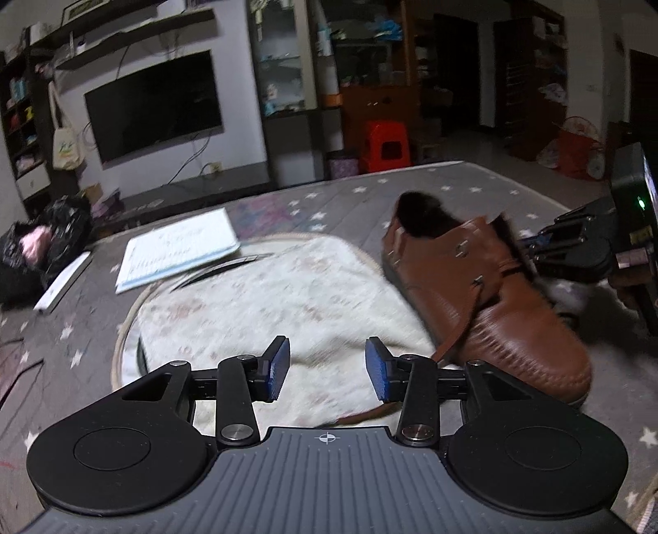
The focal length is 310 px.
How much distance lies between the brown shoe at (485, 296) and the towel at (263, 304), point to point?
210 mm
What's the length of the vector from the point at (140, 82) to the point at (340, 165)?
1622 mm
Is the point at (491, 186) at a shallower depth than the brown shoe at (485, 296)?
no
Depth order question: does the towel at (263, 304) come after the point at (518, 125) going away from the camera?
no
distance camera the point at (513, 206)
454 mm
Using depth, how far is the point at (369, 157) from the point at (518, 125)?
2160 mm
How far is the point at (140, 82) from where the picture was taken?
1587 mm
